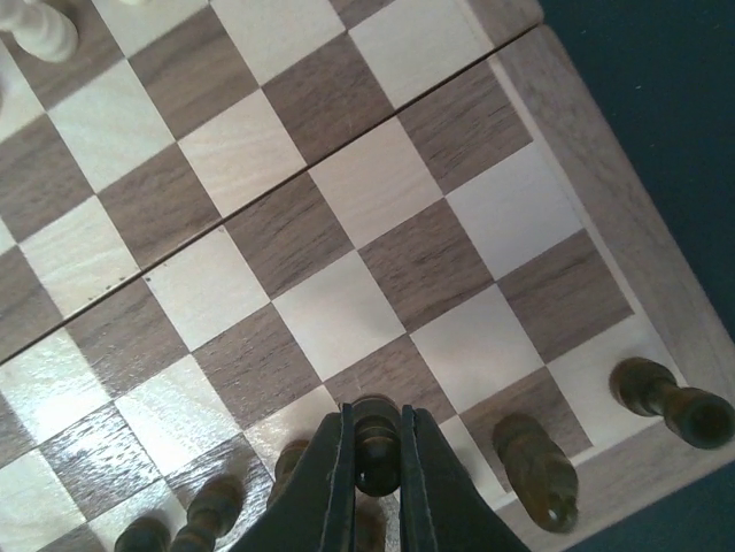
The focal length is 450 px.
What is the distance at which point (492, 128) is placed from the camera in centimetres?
13.2

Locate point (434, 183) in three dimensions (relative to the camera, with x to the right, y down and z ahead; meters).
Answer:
(0.021, -0.028, 0.134)

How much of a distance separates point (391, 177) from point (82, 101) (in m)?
0.098

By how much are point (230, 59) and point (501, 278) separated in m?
0.105

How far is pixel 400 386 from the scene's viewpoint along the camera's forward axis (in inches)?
5.46

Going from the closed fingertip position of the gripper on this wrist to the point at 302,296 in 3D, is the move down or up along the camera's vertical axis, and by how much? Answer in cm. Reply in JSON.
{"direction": "up", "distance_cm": 2.7}

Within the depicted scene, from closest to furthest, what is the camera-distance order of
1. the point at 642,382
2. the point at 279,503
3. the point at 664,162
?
the point at 279,503 < the point at 642,382 < the point at 664,162

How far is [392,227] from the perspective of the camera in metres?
0.135

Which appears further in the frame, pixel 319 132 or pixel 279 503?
pixel 319 132

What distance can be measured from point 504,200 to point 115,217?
4.70 inches

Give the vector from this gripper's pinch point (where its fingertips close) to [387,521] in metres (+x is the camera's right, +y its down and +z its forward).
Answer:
(0.005, 0.044, 0.046)

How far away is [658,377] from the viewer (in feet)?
0.405

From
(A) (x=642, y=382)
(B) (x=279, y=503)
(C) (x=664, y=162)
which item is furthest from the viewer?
(C) (x=664, y=162)

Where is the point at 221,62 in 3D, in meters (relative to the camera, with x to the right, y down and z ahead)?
(-0.043, -0.065, 0.135)

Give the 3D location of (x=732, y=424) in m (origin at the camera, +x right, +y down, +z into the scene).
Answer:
(0.087, 0.035, 0.105)

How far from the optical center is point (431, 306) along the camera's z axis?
0.448 ft

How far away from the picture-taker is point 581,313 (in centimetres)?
13.5

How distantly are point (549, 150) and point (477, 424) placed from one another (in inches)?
3.37

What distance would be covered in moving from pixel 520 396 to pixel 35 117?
0.173 meters

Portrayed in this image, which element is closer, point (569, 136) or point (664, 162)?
point (569, 136)

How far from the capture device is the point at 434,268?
13.6 centimetres

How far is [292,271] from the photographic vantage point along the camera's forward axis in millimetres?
138

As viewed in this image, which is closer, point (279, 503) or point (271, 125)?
point (279, 503)

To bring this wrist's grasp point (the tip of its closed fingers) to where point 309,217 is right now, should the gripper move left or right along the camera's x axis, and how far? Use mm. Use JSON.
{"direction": "left", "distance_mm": 19}

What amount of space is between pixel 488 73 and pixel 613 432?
4.53 inches

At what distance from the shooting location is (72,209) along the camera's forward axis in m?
0.140

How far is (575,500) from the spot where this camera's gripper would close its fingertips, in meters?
0.050
